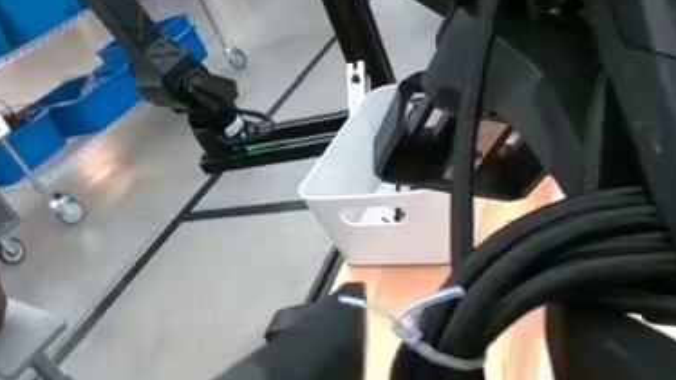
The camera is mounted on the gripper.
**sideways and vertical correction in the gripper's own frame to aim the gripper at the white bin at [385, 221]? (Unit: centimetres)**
left 2.0 centimetres, then down 12.3 centimetres

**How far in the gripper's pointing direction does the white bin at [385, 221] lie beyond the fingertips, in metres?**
about 0.338 metres

